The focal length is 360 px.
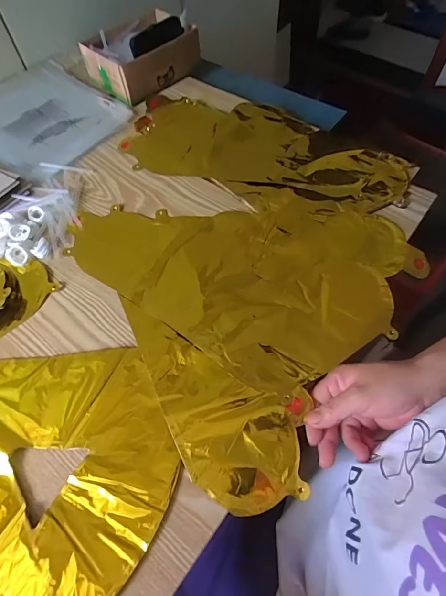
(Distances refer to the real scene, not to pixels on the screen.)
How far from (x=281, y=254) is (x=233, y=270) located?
0.068 m

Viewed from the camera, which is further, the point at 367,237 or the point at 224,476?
the point at 367,237

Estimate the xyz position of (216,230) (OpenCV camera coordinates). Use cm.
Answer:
(-0.9, -9.4, 49.8)

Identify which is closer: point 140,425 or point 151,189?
point 140,425

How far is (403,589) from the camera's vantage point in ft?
0.732

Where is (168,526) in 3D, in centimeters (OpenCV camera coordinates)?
(-4.8, 20.4, 32.0)

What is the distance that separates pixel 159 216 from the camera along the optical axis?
0.521 metres

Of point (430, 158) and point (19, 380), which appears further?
point (430, 158)

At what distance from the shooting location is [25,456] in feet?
1.156

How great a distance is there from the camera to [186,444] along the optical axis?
34.9cm

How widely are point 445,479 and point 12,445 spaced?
1.244 ft

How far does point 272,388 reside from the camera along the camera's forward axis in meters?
0.368

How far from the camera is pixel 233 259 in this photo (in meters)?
0.473

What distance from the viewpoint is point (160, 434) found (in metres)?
0.355

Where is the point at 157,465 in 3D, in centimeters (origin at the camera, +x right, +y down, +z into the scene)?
(-6.2, 16.0, 34.2)

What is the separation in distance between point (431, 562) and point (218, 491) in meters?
0.178

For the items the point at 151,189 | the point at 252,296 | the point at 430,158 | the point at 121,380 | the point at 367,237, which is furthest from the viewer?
the point at 430,158

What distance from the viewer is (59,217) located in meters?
0.517

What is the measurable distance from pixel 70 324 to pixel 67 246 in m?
0.124

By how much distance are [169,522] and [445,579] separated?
0.707ft

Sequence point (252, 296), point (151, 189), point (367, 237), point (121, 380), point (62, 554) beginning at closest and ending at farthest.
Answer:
point (62, 554)
point (121, 380)
point (252, 296)
point (367, 237)
point (151, 189)

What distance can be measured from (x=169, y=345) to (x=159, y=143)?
37.7 centimetres

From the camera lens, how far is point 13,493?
33.6cm
